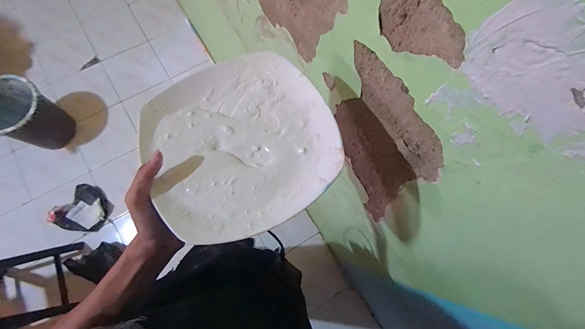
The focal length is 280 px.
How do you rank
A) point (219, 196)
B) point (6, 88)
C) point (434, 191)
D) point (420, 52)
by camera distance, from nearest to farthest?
point (420, 52), point (219, 196), point (434, 191), point (6, 88)

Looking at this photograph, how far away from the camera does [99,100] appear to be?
1572mm

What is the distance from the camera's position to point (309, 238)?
56.94 inches

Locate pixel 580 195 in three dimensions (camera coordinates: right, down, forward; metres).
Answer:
(0.225, 0.024, 0.217)

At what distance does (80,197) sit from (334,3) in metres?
1.582

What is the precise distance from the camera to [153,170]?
312mm

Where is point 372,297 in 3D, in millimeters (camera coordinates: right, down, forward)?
(397, 662, 1376)

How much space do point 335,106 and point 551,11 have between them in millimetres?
349

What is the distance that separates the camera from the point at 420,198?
0.411m

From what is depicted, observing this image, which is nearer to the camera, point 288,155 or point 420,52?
point 420,52

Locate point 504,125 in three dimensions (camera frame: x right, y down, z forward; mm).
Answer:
(185, -34, 241)

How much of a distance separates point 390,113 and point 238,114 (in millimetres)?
209

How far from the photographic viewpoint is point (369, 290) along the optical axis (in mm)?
1380

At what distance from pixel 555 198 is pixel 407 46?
197 mm

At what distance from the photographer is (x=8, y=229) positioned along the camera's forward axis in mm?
1356

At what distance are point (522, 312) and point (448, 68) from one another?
0.319 meters

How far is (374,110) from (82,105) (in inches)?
68.15

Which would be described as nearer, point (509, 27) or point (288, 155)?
point (509, 27)

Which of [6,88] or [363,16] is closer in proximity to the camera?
[363,16]

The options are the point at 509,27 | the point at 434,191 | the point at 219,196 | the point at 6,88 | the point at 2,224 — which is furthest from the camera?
the point at 2,224

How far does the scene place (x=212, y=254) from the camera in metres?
0.535

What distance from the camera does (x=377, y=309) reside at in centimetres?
136.3

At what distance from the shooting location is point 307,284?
142.4 centimetres
